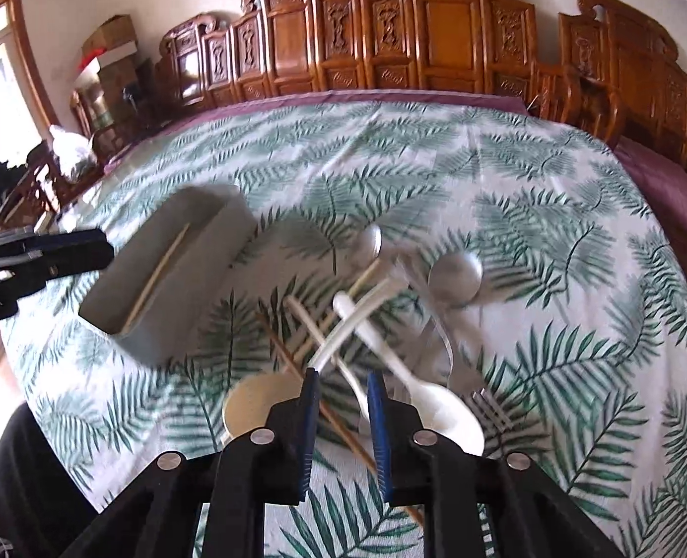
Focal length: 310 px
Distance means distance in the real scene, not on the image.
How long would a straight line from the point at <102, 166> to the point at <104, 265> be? 1877 millimetres
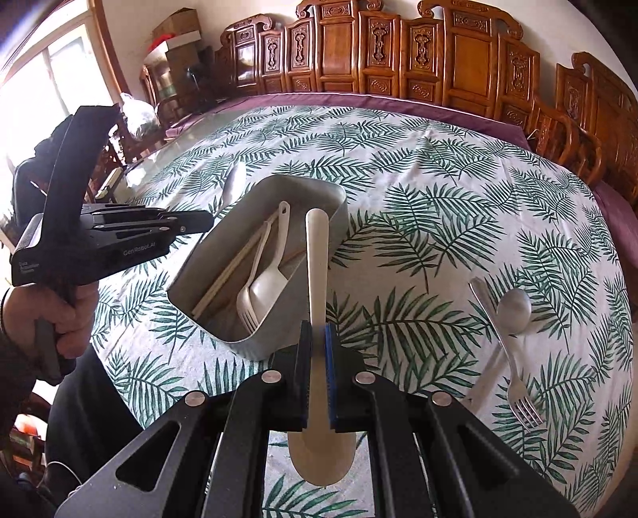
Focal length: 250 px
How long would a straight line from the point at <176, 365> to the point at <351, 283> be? 212 millimetres
